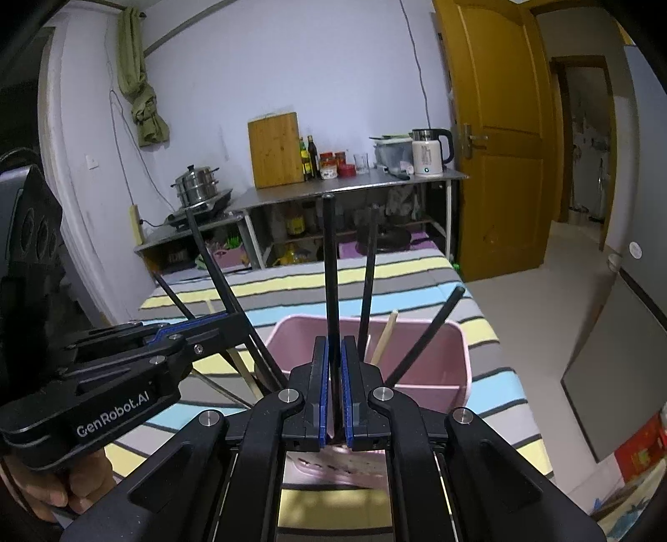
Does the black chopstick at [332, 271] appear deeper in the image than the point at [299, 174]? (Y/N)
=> N
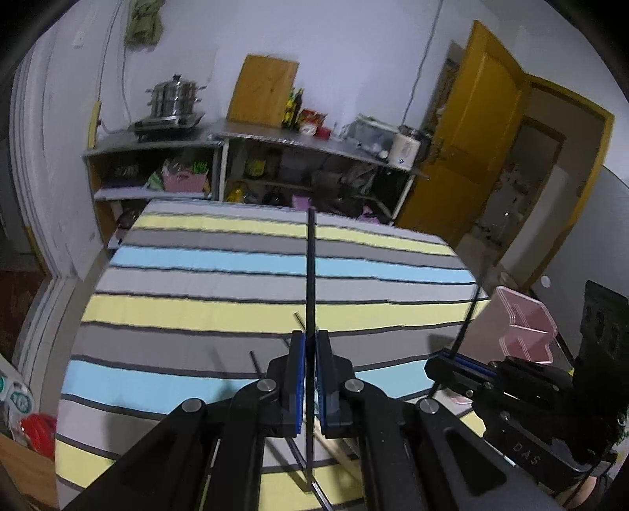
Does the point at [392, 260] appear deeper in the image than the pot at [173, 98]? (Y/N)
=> N
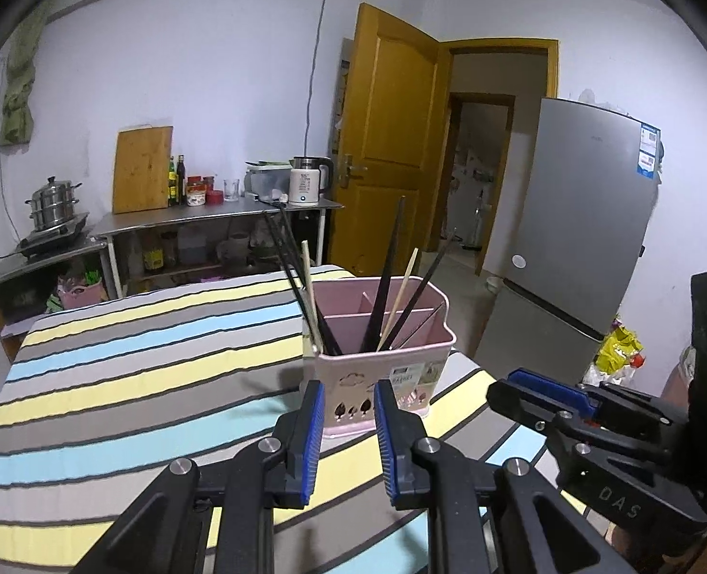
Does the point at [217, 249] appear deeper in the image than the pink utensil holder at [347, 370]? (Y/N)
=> Y
